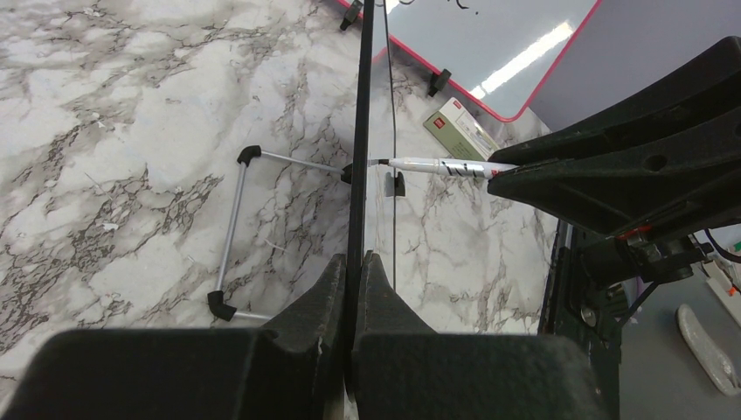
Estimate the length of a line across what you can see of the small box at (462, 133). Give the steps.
Physical span ≈ 5.5 cm
Endpoints: (446, 149), (476, 121)
Span in the image = sqrt((476 - 446)^2 + (149 - 121)^2) = 41 px
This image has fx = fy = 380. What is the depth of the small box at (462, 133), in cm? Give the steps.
Depth = focal length * physical span / span in the image = 380 * 5.5 / 41 = 51.0 cm
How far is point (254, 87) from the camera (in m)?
0.386
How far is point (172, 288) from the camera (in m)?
0.269
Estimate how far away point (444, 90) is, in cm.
57.1
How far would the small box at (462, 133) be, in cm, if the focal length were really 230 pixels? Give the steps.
Depth = focal length * physical span / span in the image = 230 * 5.5 / 41 = 30.9 cm
